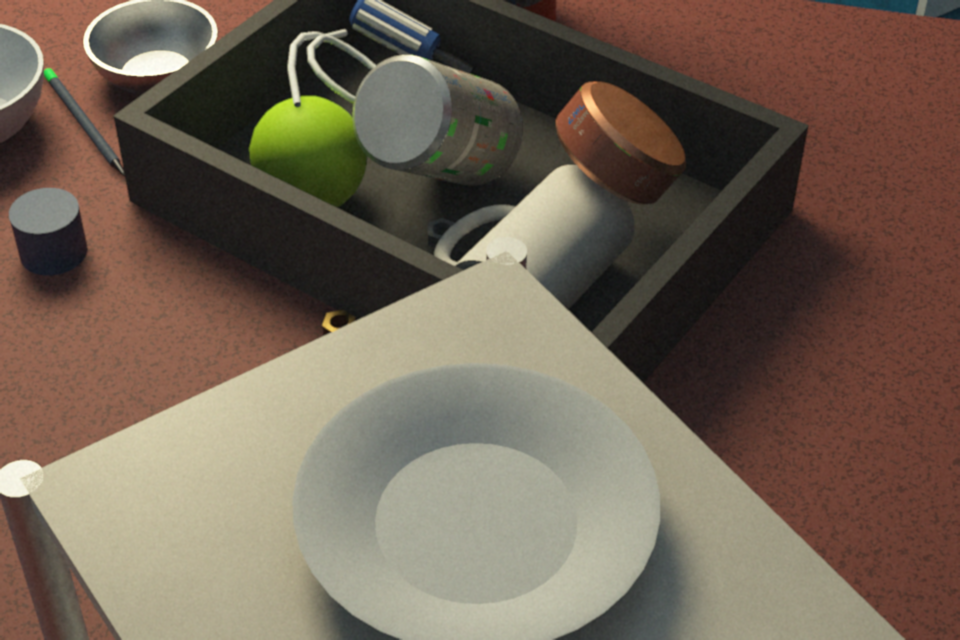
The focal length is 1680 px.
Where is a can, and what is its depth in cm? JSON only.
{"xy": [436, 121], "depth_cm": 106.2}
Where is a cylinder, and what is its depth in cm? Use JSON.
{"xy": [48, 231], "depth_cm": 108.5}
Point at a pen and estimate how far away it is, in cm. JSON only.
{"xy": [83, 120], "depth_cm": 121.3}
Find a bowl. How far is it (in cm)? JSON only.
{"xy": [147, 41], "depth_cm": 128.0}
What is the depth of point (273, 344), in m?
1.067
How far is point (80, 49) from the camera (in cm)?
128.7
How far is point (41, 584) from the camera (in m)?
0.744
